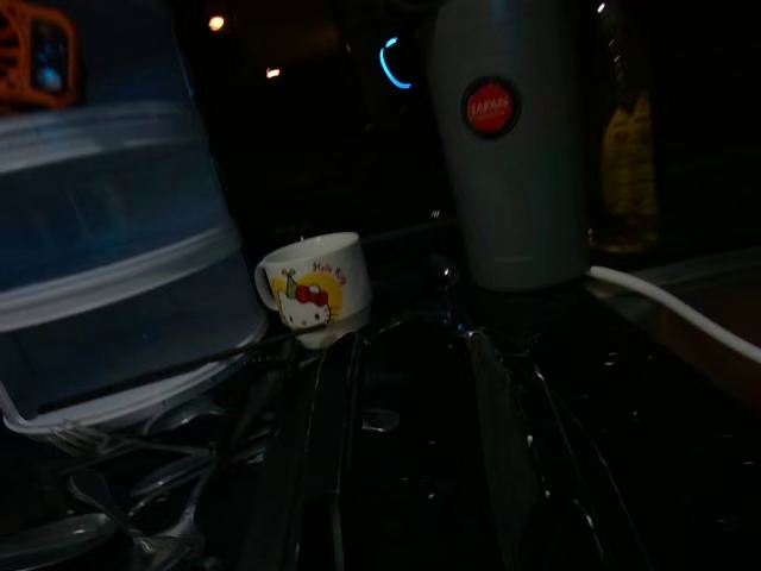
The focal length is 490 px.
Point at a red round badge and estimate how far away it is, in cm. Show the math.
Pixel: (490, 110)
Endpoints: (483, 78), (497, 136)
Size in the image = sqrt((497 - 483)^2 + (136 - 78)^2) = 60 px
Physical size: about 4.6 cm
Depth = focal length * physical size / size in the image = 490 * 4.6 / 60 = 37.6 cm
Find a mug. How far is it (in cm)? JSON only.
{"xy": [313, 280], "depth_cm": 39.6}
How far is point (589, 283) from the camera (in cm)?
45.7
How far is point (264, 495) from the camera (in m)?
0.066
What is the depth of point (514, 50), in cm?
36.9
